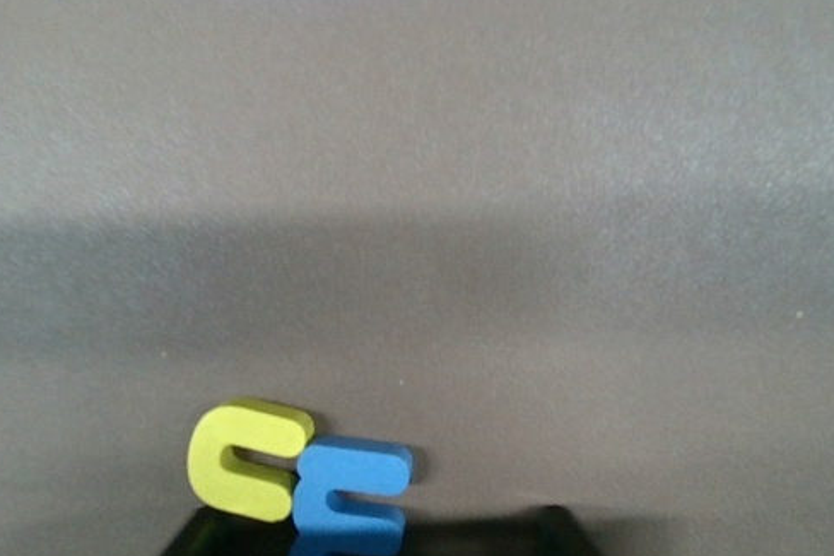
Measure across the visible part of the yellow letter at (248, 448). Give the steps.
Physical size ~ 2.6 cm
Endpoints: (228, 513), (264, 400)
Size in the image = sqrt((264 - 228)**2 + (513 - 400)**2) = 119 px
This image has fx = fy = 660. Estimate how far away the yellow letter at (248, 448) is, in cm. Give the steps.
Depth = focal length * physical size / size in the image = 660 * 2.6 / 119 = 14.4 cm
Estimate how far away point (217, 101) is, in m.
0.14
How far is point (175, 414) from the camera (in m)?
0.15
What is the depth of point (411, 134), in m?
0.14
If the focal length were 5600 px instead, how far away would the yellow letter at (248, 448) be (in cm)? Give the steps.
Depth = focal length * physical size / size in the image = 5600 * 2.6 / 119 = 122.4 cm
